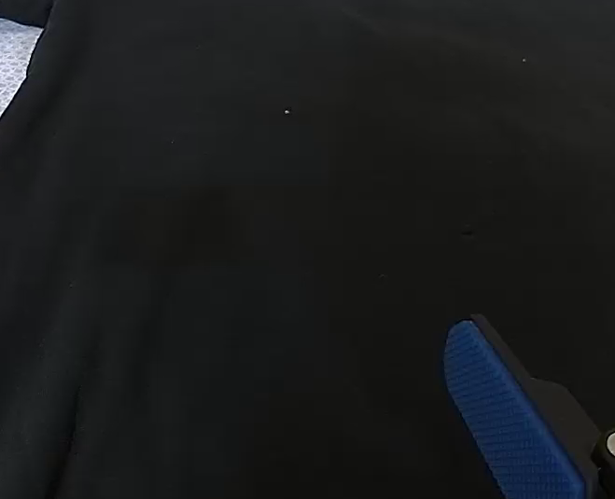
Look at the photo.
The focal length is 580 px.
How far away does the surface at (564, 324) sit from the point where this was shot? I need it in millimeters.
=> 213 mm.
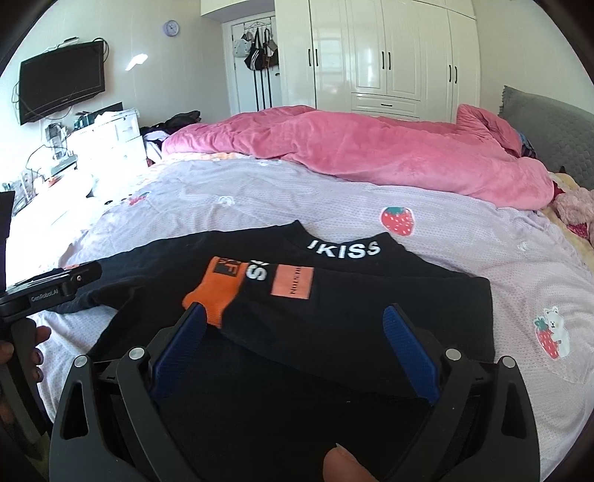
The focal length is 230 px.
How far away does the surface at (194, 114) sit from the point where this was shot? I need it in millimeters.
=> 1936 mm.
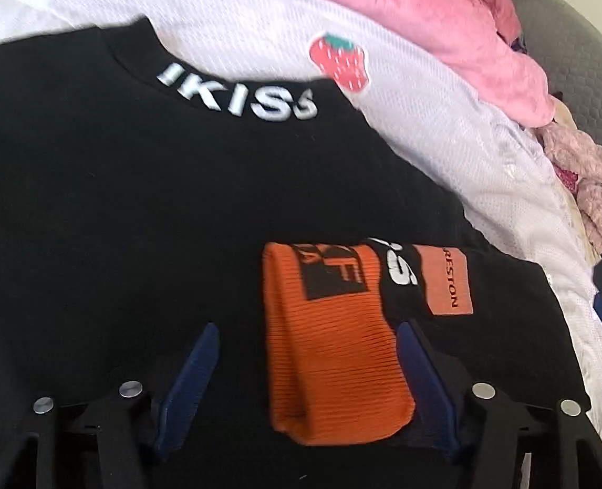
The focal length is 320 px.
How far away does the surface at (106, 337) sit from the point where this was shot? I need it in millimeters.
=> 89 mm.
